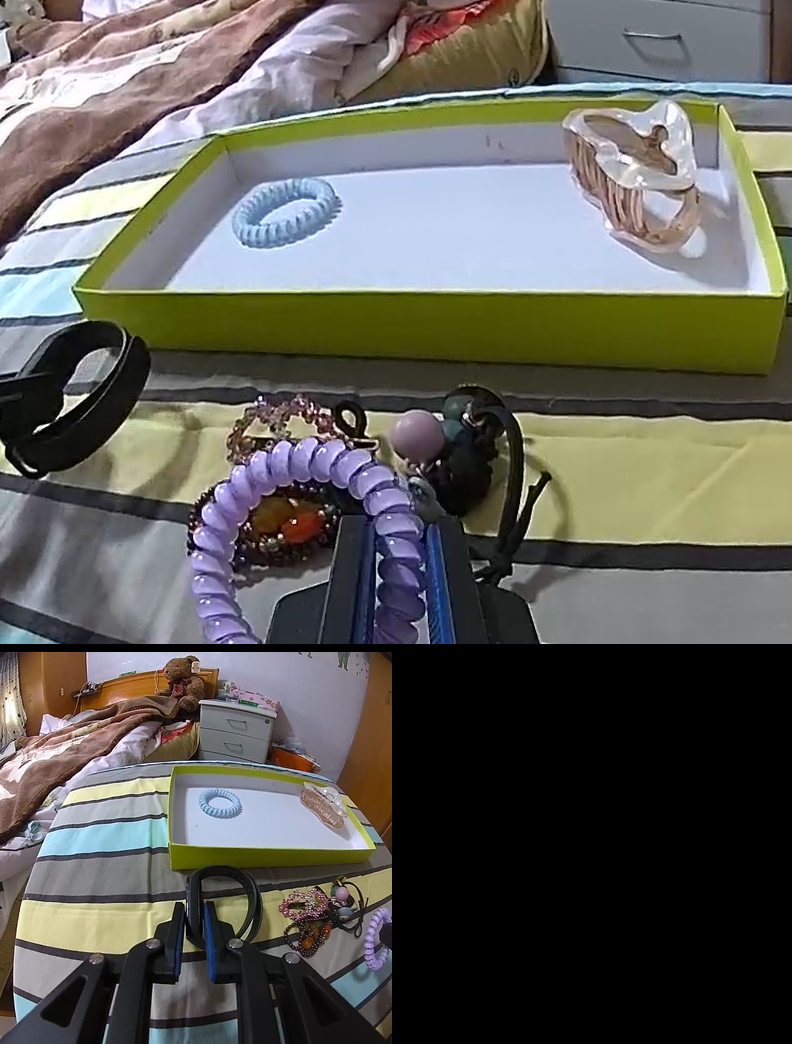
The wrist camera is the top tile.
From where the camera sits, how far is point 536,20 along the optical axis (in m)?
1.01

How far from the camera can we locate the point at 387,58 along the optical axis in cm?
87.7

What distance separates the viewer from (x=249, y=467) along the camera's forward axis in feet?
0.44

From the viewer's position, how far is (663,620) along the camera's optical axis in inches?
5.49

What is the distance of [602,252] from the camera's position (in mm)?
252

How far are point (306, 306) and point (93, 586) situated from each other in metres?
0.12

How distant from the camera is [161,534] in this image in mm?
193

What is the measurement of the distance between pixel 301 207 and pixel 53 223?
216 mm

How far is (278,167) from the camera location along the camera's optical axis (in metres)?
0.36

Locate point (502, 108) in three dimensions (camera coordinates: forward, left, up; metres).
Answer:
(0.310, -0.052, 0.107)

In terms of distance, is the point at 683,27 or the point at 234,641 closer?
the point at 234,641

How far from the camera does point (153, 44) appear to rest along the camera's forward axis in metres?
1.16

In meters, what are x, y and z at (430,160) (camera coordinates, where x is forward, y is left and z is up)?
(0.336, -0.018, 0.085)

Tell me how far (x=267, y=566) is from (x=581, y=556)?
0.09 m

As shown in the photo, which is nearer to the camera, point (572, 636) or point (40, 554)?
point (572, 636)

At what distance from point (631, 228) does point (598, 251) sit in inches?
0.70

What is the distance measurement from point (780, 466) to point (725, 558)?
0.118ft

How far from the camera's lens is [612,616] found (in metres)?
0.14

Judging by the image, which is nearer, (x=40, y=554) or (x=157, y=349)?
(x=40, y=554)

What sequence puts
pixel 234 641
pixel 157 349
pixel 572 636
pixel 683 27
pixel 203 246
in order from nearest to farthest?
pixel 234 641 < pixel 572 636 < pixel 157 349 < pixel 203 246 < pixel 683 27

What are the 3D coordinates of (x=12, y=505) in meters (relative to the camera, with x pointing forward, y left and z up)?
(0.216, 0.150, -0.068)

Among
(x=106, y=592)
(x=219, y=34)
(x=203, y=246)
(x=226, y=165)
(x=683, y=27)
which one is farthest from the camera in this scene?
(x=219, y=34)

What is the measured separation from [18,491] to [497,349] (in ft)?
0.62
